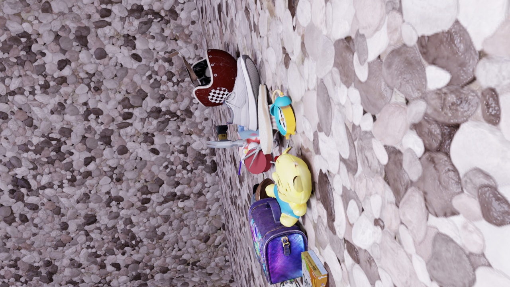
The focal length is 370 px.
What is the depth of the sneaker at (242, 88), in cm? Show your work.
Opposite edges: (244, 55), (240, 125)
Physical size parallel to the image plane ≈ 23.7 cm
Size in pixels = √((244 − 240)² + (125 − 55)²) = 70 px
Depth = focal length × physical size / size in pixels = 370 × 23.7 / 70 = 125.3 cm
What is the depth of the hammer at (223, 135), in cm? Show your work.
Opposite edges: (206, 143), (244, 139)
Physical size parallel to the image plane ≈ 13.8 cm
Size in pixels = √((244 − 206)² + (143 − 139)²) = 38 px
Depth = focal length × physical size / size in pixels = 370 × 13.8 / 38 = 134.4 cm
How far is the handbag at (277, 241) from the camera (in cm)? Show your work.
Opposite edges: (268, 197), (290, 280)
Physical size parallel to the image plane ≈ 25.2 cm
Size in pixels = √((290 − 268)² + (280 − 197)²) = 86 px
Depth = focal length × physical size / size in pixels = 370 × 25.2 / 86 = 108.4 cm
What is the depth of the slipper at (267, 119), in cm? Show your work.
Opposite edges: (264, 84), (267, 154)
Physical size parallel to the image plane ≈ 20.9 cm
Size in pixels = √((267 − 264)² + (154 − 84)²) = 70 px
Depth = focal length × physical size / size in pixels = 370 × 20.9 / 70 = 110.5 cm
